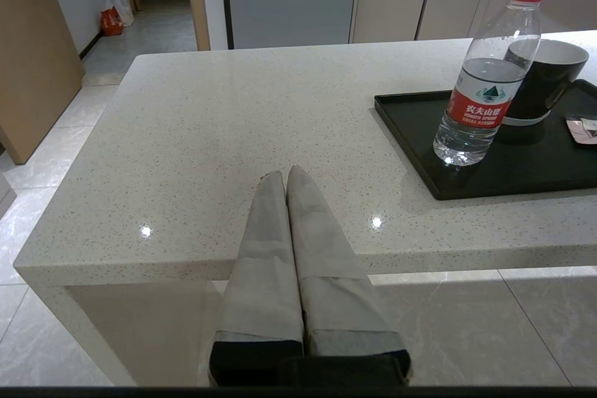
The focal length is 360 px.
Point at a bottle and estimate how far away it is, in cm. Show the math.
Location: (493, 72)
Endpoints: (462, 66), (515, 93)
Span in pixels = sqrt((515 - 462)**2 + (93 - 66)**2) = 59 px
True span ~ 6.4 cm
Depth = focal length * true span / span in pixels = 360 * 6.4 / 59 = 39.1 cm
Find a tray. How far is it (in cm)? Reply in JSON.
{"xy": [535, 162], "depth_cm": 46.3}
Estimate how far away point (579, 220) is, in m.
0.392
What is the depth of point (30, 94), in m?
1.747
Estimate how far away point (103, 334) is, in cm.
45.6
